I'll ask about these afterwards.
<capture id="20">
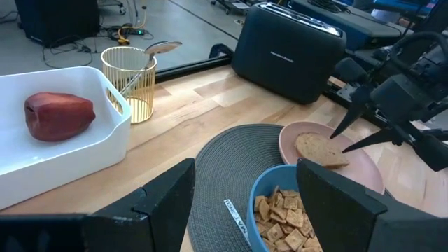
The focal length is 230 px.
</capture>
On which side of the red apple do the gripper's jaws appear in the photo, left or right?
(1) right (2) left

1

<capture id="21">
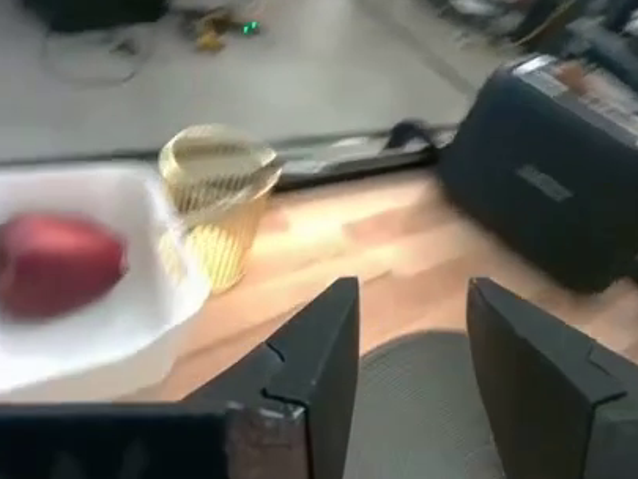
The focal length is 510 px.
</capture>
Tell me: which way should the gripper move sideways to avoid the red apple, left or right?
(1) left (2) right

2

